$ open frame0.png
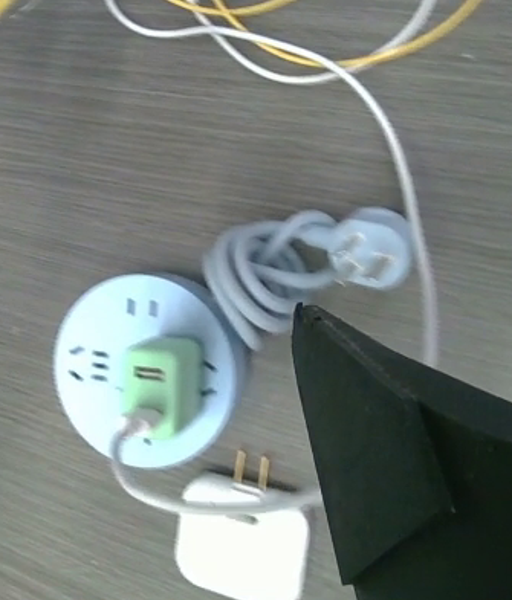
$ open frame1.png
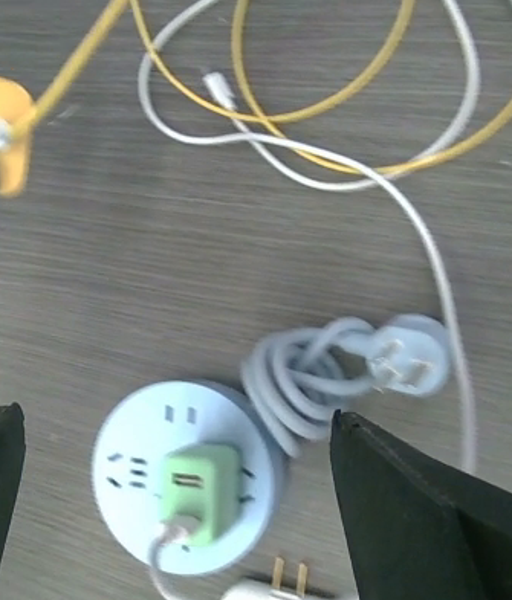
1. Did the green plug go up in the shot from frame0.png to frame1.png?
No.
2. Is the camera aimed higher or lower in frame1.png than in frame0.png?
Higher.
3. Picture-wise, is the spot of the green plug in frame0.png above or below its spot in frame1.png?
Above.
